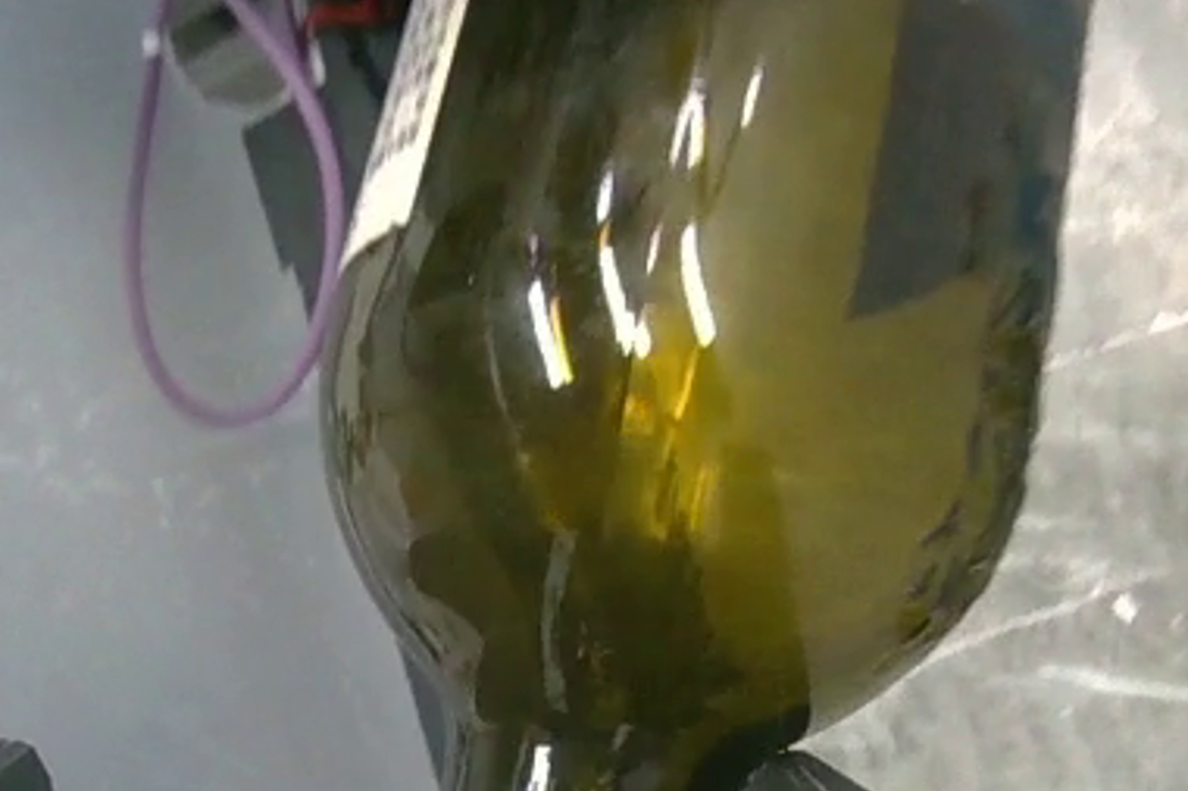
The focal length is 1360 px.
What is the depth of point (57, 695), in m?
0.614
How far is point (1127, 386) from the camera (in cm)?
44.0
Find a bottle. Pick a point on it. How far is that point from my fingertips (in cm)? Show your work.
Where the fingertips would meet: at (387, 768), depth: about 14.9 cm
Bottle: at (704, 242), depth: about 12.5 cm
Forward = object depth - fingertip depth = 12.5 - 14.9 = -2.4 cm
Right of the fingertips: about 3.0 cm
Down from the fingertips: about -5.1 cm
Straight-line distance = sqrt(forward^2 + right^2 + down^2) = sqrt((-2.4)^2 + 3.0^2 + (-5.1)^2) = 6.4 cm
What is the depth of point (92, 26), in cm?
60.7
